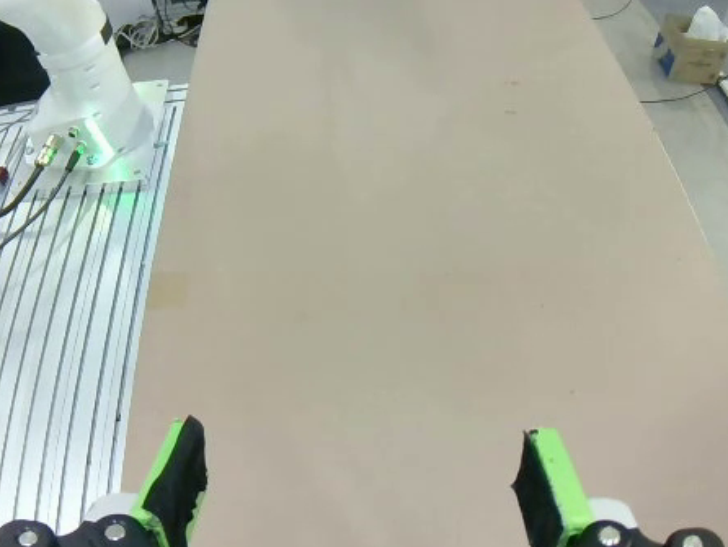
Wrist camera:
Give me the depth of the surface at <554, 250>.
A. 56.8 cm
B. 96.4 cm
A
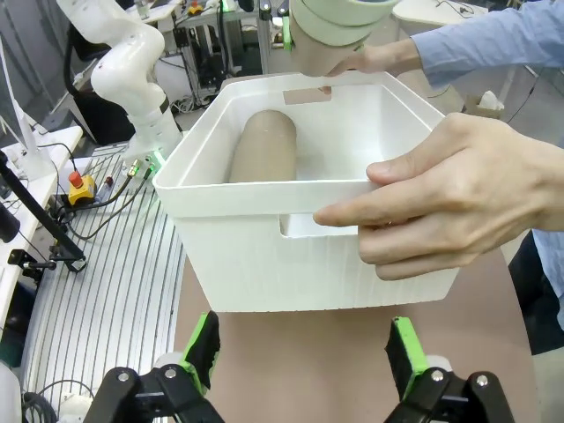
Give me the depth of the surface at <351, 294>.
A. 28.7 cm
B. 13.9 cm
A
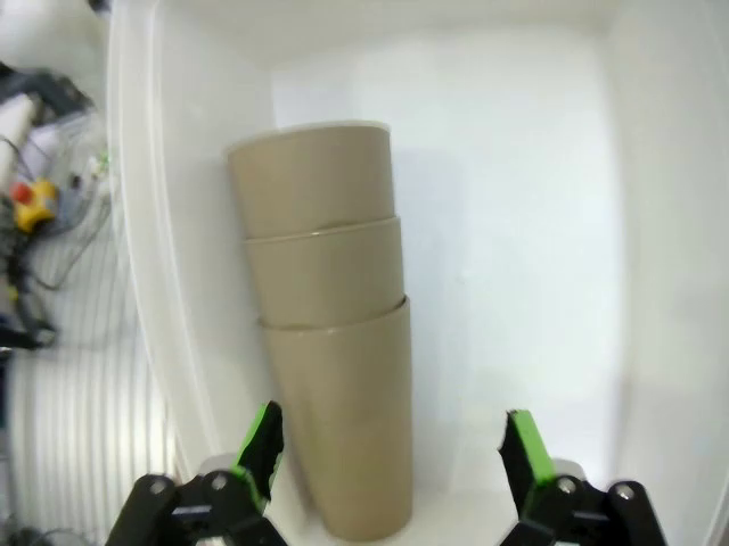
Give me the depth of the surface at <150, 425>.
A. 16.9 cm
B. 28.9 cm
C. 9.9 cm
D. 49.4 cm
D
